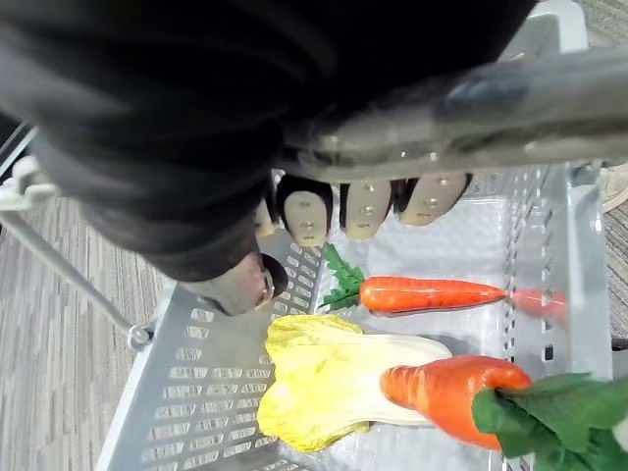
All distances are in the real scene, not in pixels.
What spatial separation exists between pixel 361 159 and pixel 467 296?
0.29 meters

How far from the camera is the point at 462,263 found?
339 millimetres

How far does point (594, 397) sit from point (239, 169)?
0.417 feet

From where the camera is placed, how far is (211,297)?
0.319ft

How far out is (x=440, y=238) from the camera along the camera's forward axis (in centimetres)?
36.0

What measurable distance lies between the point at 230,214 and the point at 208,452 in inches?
11.23

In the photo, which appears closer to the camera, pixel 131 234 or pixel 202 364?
pixel 131 234

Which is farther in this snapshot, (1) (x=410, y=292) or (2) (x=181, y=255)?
(1) (x=410, y=292)

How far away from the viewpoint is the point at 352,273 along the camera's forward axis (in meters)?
0.38

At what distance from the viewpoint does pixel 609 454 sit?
85 mm

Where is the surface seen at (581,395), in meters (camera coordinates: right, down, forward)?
(0.090, 0.049, 0.096)

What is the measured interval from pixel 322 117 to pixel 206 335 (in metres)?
0.24

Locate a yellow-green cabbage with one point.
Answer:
(333,378)

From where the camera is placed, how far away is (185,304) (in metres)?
0.24

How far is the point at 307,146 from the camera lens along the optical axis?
6.8 centimetres

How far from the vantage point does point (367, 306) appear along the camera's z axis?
1.130ft

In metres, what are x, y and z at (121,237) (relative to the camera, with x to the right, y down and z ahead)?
(-0.042, -0.002, 0.067)

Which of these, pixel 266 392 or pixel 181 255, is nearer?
pixel 181 255
